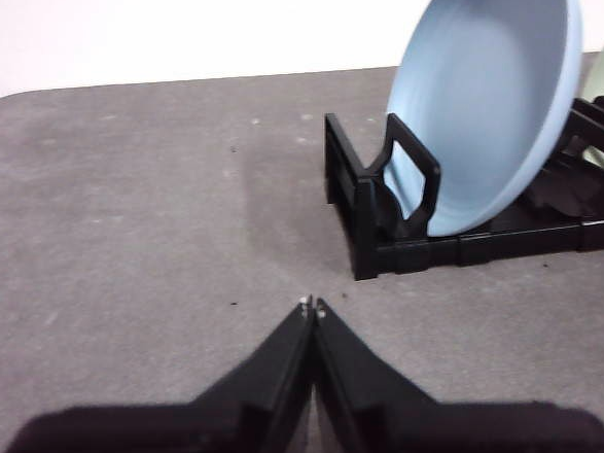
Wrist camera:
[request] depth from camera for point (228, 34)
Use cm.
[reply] 70.7 cm
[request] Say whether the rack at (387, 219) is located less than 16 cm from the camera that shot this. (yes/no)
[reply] no
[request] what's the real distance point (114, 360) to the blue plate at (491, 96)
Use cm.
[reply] 29.4 cm
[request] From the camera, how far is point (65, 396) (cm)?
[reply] 25.1 cm
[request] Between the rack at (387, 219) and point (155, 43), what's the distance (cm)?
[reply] 52.6 cm
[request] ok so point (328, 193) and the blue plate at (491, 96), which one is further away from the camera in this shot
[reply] point (328, 193)
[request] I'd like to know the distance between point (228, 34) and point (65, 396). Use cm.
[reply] 59.4 cm
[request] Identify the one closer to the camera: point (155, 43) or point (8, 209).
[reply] point (8, 209)
